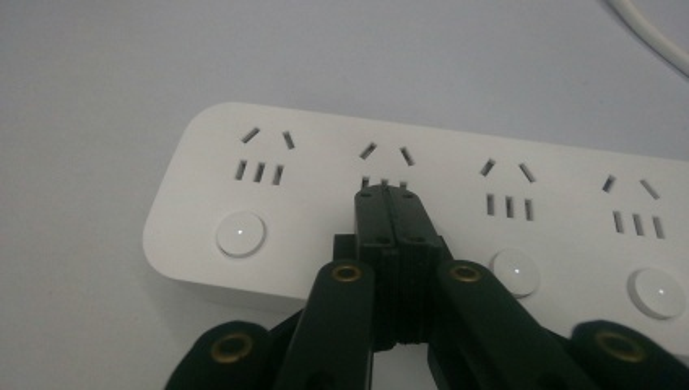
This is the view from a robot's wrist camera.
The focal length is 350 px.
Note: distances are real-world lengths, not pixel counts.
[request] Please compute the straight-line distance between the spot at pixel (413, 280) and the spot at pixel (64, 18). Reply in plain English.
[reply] About 237 millimetres.
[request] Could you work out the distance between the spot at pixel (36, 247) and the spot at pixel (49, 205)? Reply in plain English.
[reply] Best guess: 18 millimetres.
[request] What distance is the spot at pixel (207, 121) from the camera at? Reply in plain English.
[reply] About 130 millimetres from the camera.
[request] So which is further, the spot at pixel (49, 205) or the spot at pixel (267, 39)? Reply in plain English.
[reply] The spot at pixel (267, 39) is further.
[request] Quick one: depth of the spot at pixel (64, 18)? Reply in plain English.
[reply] The camera is 194 millimetres from the spot at pixel (64, 18).
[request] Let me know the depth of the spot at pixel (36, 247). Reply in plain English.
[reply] About 138 millimetres.
